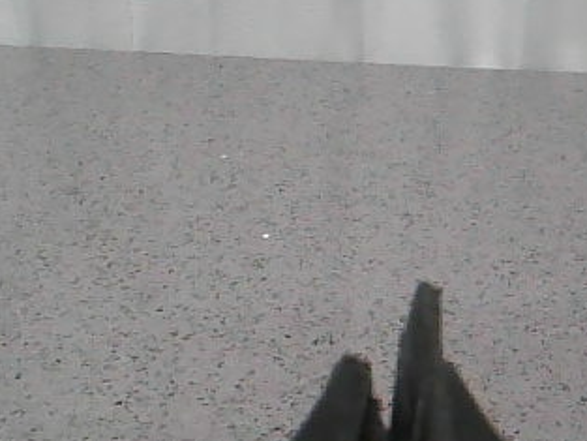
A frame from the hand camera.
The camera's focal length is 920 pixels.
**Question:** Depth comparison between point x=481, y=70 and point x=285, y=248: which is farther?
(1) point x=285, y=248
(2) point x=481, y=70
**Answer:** 2

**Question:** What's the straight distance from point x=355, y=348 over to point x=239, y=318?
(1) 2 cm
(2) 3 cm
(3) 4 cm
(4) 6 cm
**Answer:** 4

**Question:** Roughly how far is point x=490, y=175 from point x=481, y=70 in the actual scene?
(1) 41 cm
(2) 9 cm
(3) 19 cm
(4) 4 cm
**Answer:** 3

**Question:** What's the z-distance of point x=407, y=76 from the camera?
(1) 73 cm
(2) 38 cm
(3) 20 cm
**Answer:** 1

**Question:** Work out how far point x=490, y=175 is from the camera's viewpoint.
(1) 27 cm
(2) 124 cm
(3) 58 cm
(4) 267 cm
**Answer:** 3

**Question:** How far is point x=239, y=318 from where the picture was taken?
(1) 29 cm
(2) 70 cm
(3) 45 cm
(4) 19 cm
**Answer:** 3

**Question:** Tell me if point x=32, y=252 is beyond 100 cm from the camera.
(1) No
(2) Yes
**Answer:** 1

